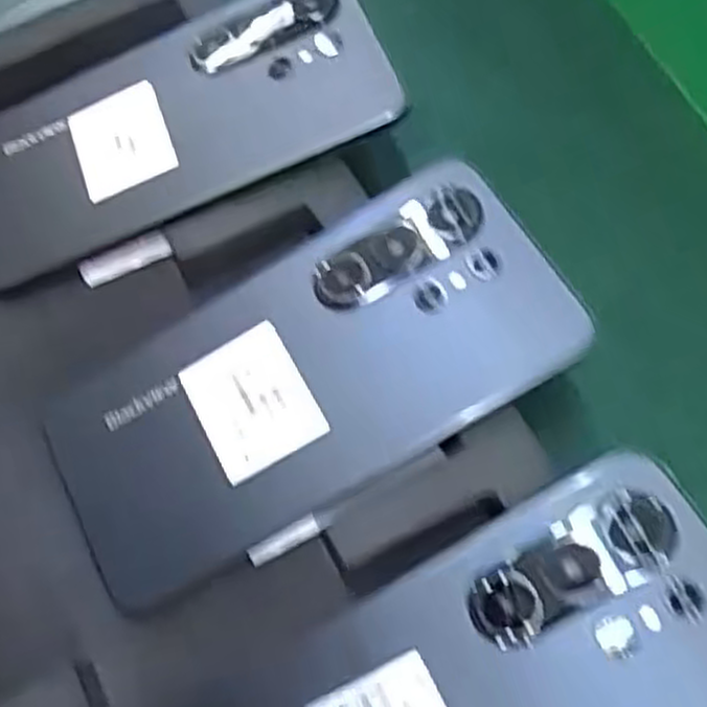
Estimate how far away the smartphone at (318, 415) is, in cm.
26.4
